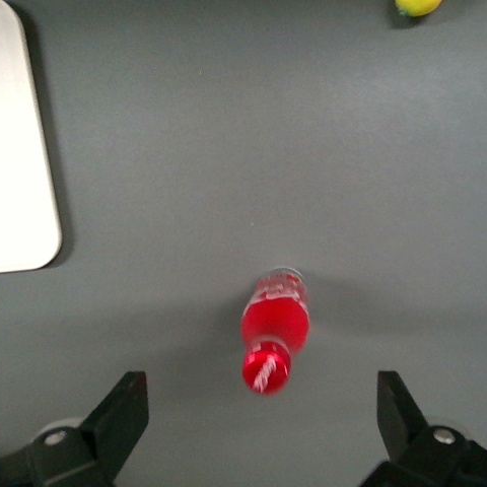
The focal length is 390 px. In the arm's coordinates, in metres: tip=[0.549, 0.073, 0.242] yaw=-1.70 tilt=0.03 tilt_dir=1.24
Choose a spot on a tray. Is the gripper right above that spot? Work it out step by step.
Tray: pixel (0, 153)
Where the gripper would land: (277, 286)
Error right in the picture ≈ -0.280 m
Error up in the picture ≈ 0.122 m
Picture right, in the arm's axes = (cos(yaw), sin(yaw)) = (cos(-1.70), sin(-1.70)) = (-0.129, -0.992)
Picture up, in the arm's axes = (-sin(yaw), cos(yaw)) = (0.992, -0.129)
Move = error right × picture right + error up × picture up = -0.280 × (-0.129, -0.992) + 0.122 × (0.992, -0.129) = (0.157, 0.262) m
Target = tip + move = (0.549, 0.073) + (0.157, 0.262) = (0.706, 0.335) m
Distance to move = √(0.157² + 0.262²) = 0.305 m
Lined up (within 0.02 m)? 0.305 ≥ 0.02, so no
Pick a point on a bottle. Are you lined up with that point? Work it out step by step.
Bottle: pixel (275, 327)
Where the gripper would land: (277, 286)
Error right in the picture ≈ 0.001 m
Error up in the picture ≈ -0.015 m
Picture right, in the arm's axes = (cos(yaw), sin(yaw)) = (cos(-1.70), sin(-1.70)) = (-0.129, -0.992)
Picture up, in the arm's axes = (-sin(yaw), cos(yaw)) = (0.992, -0.129)
Move = error right × picture right + error up × picture up = 0.001 × (-0.129, -0.992) + (-0.015) × (0.992, -0.129) = (-0.015, 0.001) m
Target = tip + move = (0.549, 0.073) + (-0.015, 0.001) = (0.534, 0.074) m
Distance to move = √((-0.015)² + 0.001²) = 0.015 m
Lined up (within 0.02 m)? 0.015 < 0.02, so yes
